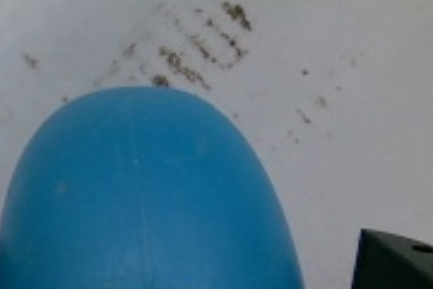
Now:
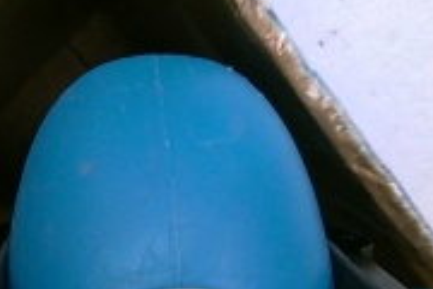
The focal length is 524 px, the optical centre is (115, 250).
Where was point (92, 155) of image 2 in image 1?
moved
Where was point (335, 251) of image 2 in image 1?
on the gripper
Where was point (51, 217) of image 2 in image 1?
moved
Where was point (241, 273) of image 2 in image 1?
moved
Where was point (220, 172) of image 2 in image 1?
moved
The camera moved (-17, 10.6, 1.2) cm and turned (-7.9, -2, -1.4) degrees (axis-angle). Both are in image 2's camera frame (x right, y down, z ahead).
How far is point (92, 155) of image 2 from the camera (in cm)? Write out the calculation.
Match in image 1: it moved, so can't triangulate
Depth ≈ 8.3 cm
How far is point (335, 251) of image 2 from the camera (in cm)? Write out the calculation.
Match in image 1: it moves with the camera, so can't triangulate
Depth ≈ 9.1 cm
